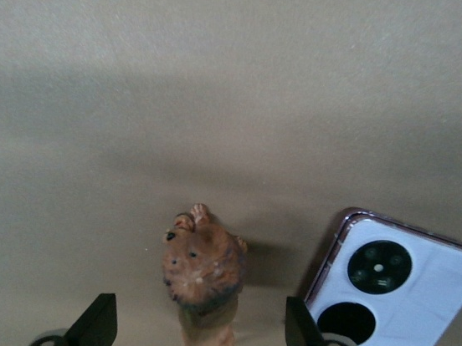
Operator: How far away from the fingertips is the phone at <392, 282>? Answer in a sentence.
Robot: Distance is 9.9 centimetres.
